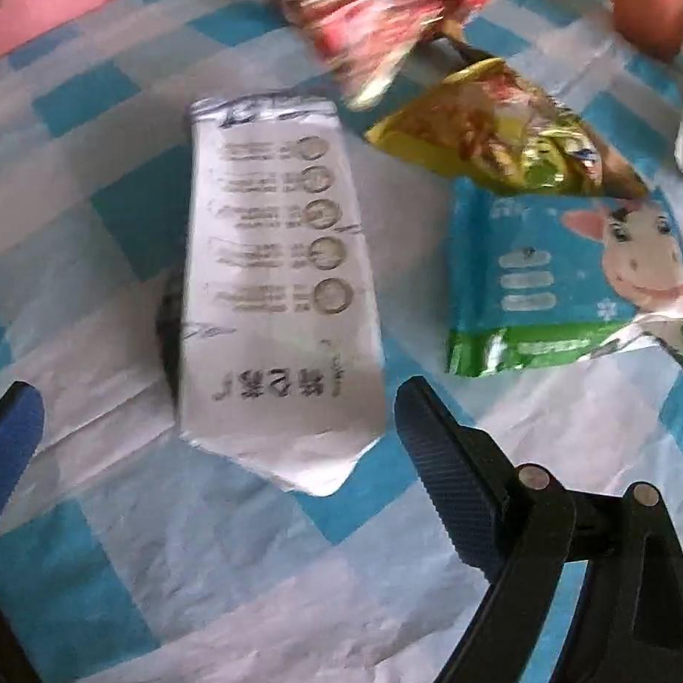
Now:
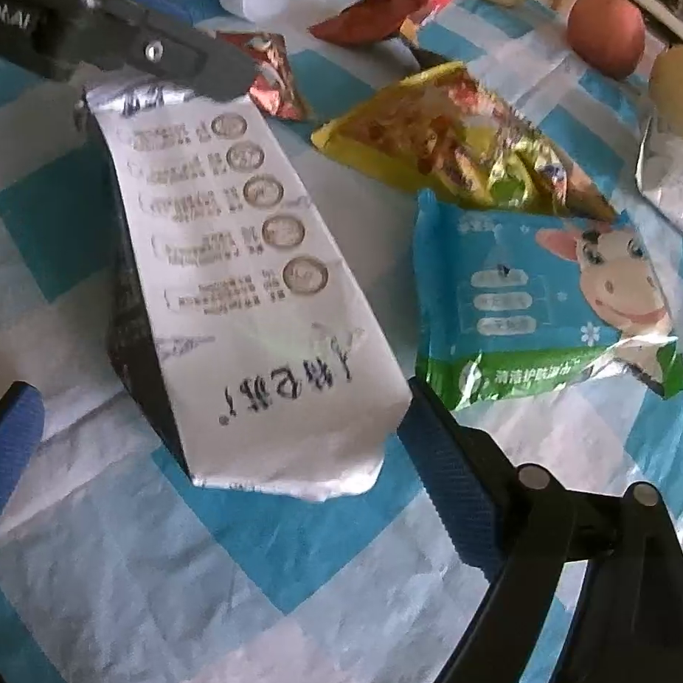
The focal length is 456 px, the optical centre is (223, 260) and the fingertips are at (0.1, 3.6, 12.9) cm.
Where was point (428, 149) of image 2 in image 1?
[467, 139]
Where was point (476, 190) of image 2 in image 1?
[512, 175]
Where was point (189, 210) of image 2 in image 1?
[252, 219]
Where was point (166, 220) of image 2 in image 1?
[228, 225]
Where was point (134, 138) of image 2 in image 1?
[223, 149]
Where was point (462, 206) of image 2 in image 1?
[496, 191]
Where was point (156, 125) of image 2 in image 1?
[247, 139]
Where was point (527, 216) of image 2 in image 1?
[557, 199]
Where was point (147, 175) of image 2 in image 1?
[224, 184]
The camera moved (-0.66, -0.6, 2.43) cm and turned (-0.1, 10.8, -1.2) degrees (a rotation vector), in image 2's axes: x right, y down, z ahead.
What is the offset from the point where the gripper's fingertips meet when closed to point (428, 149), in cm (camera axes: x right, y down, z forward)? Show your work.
In image 1: (467, 139)
Lens distortion: too large to triangulate
Estimated depth ≈ 14.5 cm
Right of the camera ≈ 7.2 cm
Down from the camera ≈ -3.9 cm
Offset = (right, down, depth) - fingertips = (7.2, -3.9, 14.5) - (0.1, 3.6, 12.9) = (7.1, -7.5, 1.6) cm
Would the fingertips close on that exact spot? no
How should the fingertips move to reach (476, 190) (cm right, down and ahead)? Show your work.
In image 1: (512, 175)
Lens distortion: too large to triangulate
Estimated depth ≈ 13.9 cm
Right of the camera ≈ 8.8 cm
Down from the camera ≈ -2.4 cm
Offset = (right, down, depth) - fingertips = (8.8, -2.4, 13.9) - (0.1, 3.6, 12.9) = (8.7, -6.0, 1.0) cm
Would the fingertips close on that exact spot? no
